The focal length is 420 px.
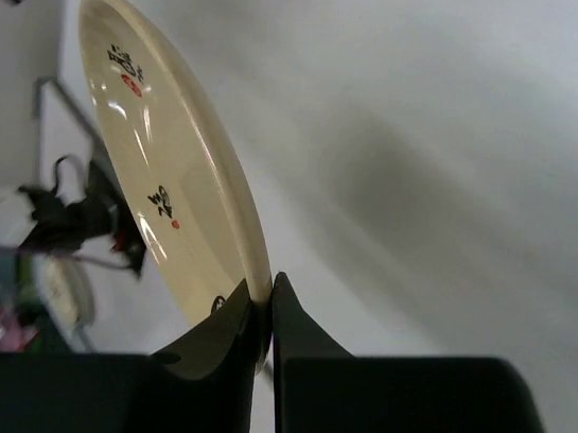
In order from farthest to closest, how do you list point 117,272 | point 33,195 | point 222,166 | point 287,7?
1. point 117,272
2. point 33,195
3. point 287,7
4. point 222,166

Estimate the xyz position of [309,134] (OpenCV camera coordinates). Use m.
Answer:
(0.018, -0.072, 0.369)

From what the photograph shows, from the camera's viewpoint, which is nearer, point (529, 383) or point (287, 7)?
point (529, 383)

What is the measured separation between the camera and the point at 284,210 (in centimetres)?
40.9

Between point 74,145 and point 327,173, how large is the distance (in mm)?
546

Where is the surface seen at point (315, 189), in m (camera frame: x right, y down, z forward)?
(0.024, -0.024, 0.377)

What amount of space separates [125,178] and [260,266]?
0.132 m

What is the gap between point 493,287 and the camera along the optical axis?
0.285 meters

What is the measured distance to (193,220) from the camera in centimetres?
19.1

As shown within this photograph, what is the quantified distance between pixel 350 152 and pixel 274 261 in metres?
0.150

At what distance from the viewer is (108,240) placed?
700 millimetres

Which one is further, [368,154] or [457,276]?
[368,154]

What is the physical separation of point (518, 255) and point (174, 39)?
0.412 meters

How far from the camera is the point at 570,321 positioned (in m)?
0.257

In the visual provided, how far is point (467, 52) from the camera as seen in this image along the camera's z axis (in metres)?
0.268

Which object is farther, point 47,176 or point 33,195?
point 47,176

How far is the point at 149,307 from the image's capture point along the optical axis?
2.167 ft

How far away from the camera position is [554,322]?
263 millimetres

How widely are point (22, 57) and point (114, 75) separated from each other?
71.7cm

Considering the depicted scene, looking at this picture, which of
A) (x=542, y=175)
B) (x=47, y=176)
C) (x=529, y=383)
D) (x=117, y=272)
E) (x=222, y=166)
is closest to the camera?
(x=222, y=166)

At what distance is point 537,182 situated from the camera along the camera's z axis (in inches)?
10.04

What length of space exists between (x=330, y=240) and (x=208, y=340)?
29.8 cm

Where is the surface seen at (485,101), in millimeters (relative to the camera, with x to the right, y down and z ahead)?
(125, -73, 266)
